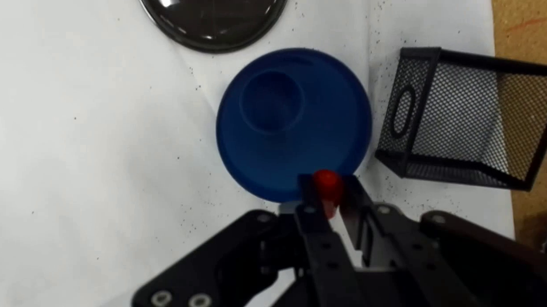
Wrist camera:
Q1. I want to know how far the spot at (x=111, y=70) is from the camera.
A1. 26.5 cm

Q2. I want to know how far the spot at (x=81, y=270) is from the camera.
A2. 31.5 cm

Q3. I want to know how far the spot at (x=234, y=204) is from the camera.
A3. 30.8 cm

Q4. I want to know how far the spot at (x=529, y=12) is from the camera.
A4. 28.4 cm

